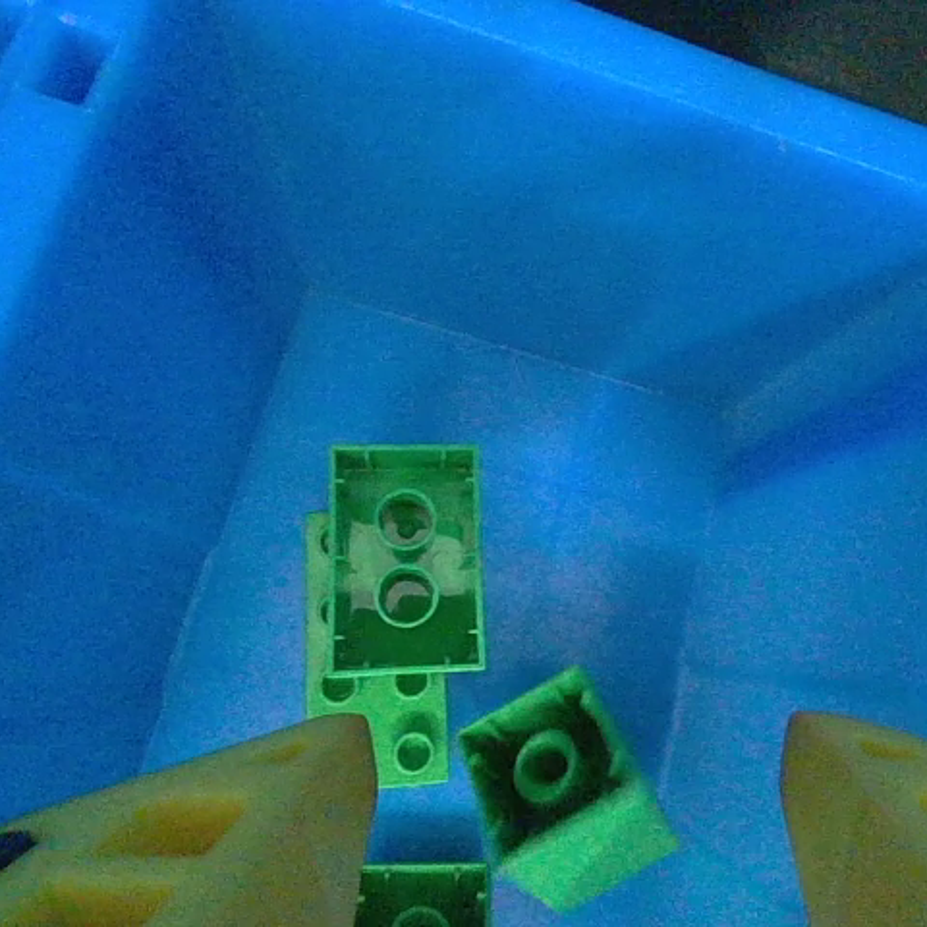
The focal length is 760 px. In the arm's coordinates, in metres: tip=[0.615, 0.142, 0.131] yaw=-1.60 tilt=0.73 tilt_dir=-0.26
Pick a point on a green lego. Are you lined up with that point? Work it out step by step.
Green lego: at (570, 810)
Going straight down, the gripper lands at: (509, 715)
Error right in the picture ≈ 0.013 m
Error up in the picture ≈ -0.019 m
Picture right, in the arm's axes = (cos(yaw), sin(yaw)) = (cos(-1.60), sin(-1.60)) = (-0.029, -1.000)
Picture up, in the arm's axes = (-sin(yaw), cos(yaw)) = (1.000, -0.029)
Move = error right · picture right + error up · picture up = 0.013 · (-0.029, -1.000) + (-0.019) · (1.000, -0.029) = (-0.019, -0.012) m
Goal = tip + move = (0.615, 0.142) + (-0.019, -0.012) = (0.596, 0.130) m
Distance to move = √((-0.019)² + (-0.012)²) = 0.022 m
Lined up (within 0.02 m)? 0.022 ≥ 0.02, so no
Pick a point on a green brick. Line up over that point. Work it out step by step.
Green brick: at (402, 705)
Going straight down, the gripper lands at: (509, 715)
Error right in the picture ≈ -0.022 m
Error up in the picture ≈ 0.001 m
Picture right, in the arm's axes = (cos(yaw), sin(yaw)) = (cos(-1.60), sin(-1.60)) = (-0.029, -1.000)
Picture up, in the arm's axes = (-sin(yaw), cos(yaw)) = (1.000, -0.029)
Move = error right · picture right + error up · picture up = -0.022 · (-0.029, -1.000) + 0.001 · (1.000, -0.029) = (0.002, 0.022) m
Goal = tip + move = (0.615, 0.142) + (0.002, 0.022) = (0.617, 0.164) m
Distance to move = √(0.002² + 0.022²) = 0.022 m
Lined up before the move (within 0.02 m)? 0.022 ≥ 0.02, so no
